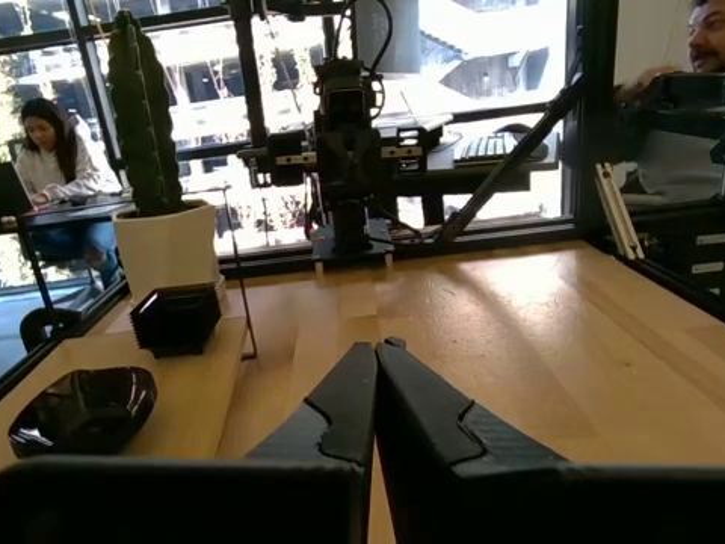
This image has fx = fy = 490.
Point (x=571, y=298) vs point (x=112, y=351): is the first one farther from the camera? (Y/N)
Y
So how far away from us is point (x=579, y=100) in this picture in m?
0.710
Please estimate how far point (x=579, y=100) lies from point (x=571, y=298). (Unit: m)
0.308
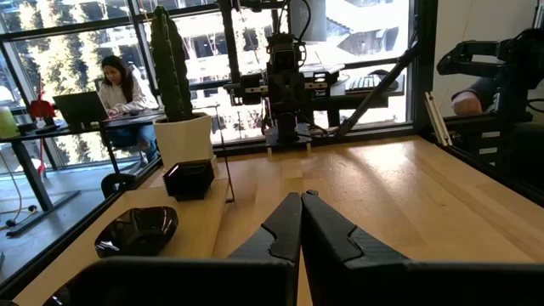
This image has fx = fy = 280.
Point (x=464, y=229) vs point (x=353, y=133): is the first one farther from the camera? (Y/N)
N
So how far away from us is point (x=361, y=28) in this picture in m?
3.127
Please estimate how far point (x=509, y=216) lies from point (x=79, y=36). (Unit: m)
3.971
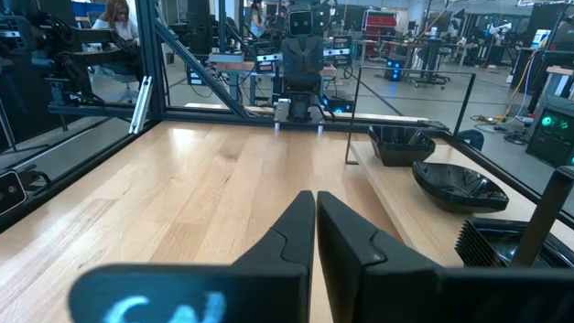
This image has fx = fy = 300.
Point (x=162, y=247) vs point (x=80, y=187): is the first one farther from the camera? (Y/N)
N
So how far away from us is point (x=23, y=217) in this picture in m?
0.380
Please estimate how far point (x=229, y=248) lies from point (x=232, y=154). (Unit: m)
0.258
